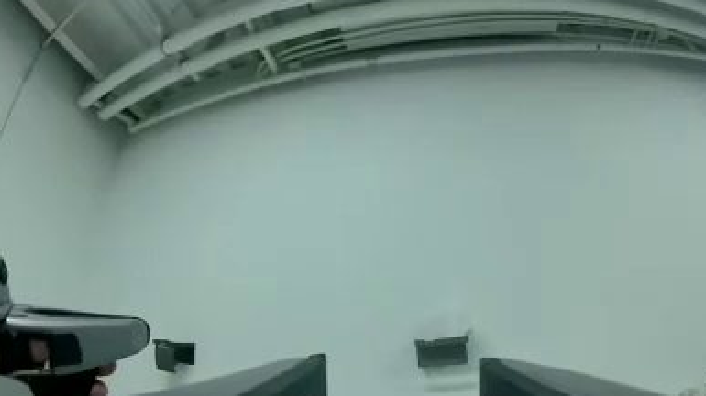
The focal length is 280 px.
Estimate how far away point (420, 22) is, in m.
1.427
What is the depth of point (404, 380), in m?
0.956
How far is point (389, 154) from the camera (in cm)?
133.8
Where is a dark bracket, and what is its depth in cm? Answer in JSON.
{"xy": [442, 349], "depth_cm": 96.4}
